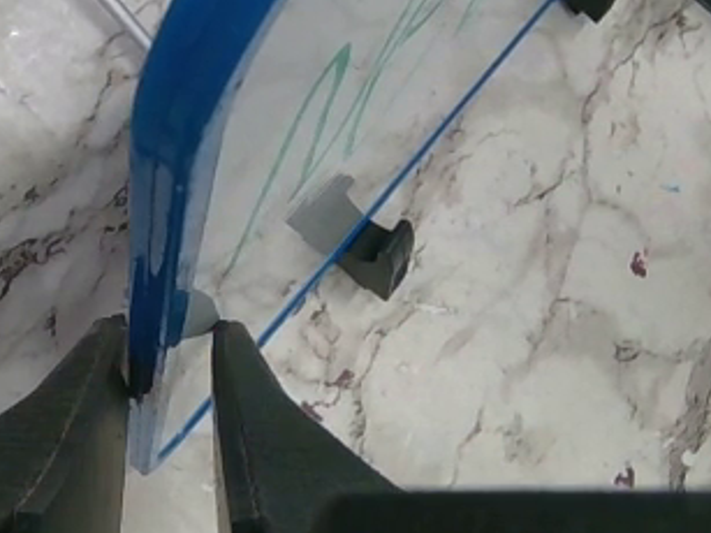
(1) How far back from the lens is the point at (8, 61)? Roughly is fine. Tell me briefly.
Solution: 0.24 m from the camera.
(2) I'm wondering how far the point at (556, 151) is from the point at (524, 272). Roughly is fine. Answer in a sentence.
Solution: The distance is about 0.05 m.
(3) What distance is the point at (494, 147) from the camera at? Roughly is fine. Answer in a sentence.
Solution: It's 0.33 m away.
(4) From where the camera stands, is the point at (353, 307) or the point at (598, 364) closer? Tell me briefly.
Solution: The point at (353, 307), I think.
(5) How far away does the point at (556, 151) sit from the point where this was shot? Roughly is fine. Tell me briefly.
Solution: 0.35 m.
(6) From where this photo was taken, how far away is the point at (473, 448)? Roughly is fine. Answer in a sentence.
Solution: It's 0.32 m away.
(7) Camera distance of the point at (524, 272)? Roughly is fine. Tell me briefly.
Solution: 0.33 m or so.
